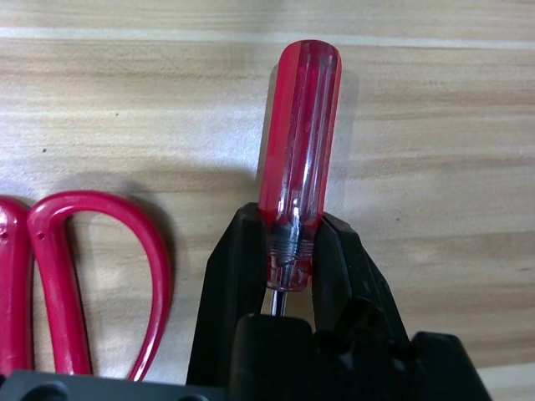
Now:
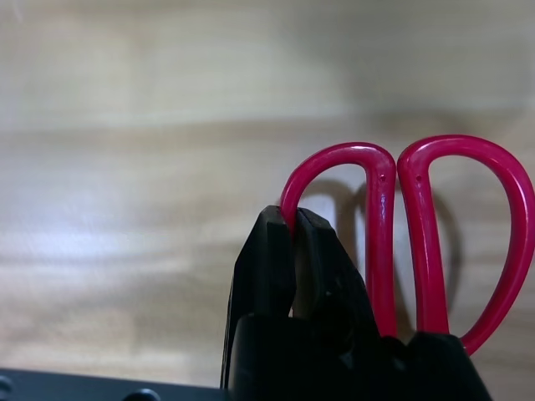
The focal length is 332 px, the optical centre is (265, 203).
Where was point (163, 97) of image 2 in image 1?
out of view
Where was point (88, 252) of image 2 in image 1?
out of view
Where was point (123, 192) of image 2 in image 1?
out of view
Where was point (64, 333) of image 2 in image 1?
out of view
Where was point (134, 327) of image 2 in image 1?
out of view
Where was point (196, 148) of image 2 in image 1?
out of view
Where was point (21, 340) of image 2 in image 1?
out of view
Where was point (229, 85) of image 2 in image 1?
out of view
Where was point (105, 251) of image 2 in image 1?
out of view
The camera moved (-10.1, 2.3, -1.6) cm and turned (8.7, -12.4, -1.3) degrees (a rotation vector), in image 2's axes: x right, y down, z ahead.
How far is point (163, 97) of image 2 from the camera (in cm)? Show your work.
Same point in image 1: out of view, so can't triangulate
Depth by eye ≈ 16.8 cm
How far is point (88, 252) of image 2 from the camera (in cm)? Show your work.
Same point in image 1: out of view, so can't triangulate
Depth by eye ≈ 15.8 cm
